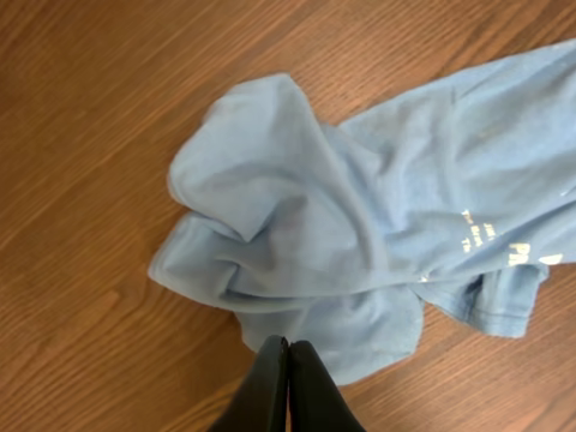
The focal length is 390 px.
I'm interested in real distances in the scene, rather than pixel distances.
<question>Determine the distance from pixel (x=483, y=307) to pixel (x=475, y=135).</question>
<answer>About 4.9 inches</answer>
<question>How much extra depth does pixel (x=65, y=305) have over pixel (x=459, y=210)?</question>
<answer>About 2.7 inches</answer>
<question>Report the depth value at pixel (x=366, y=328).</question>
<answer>About 11.7 inches</answer>
